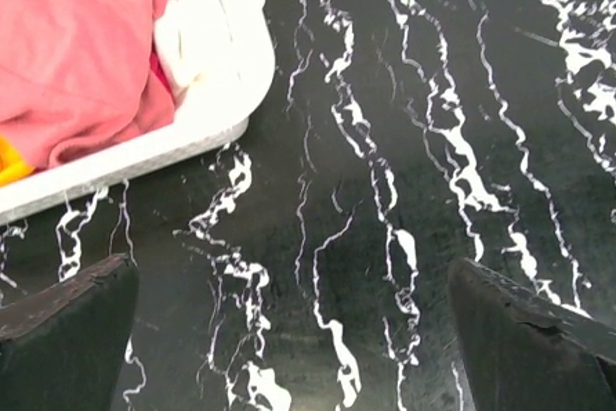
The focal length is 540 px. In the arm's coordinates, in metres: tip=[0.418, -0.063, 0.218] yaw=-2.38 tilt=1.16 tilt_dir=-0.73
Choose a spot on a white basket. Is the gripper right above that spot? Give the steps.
White basket: pixel (213, 114)
Spot straight below the gripper: (350, 324)
Offset right in the image ~ -0.061 m
Offset up in the image ~ 0.098 m
Image right, in the arm's axes = (cos(yaw), sin(yaw)) = (cos(-2.38), sin(-2.38)) = (-0.724, -0.690)
Image up, in the arm's axes = (-sin(yaw), cos(yaw)) = (0.690, -0.724)
Move = offset right * image right + offset up * image up = -0.061 * (-0.724, -0.690) + 0.098 * (0.690, -0.724) = (0.112, -0.029) m
Target = tip + move = (0.418, -0.063) + (0.112, -0.029) = (0.530, -0.092) m
Length of the move = sqrt(0.112**2 + (-0.029)**2) = 0.116 m
Lined up (within 0.02 m)? 0.116 >= 0.02, so no
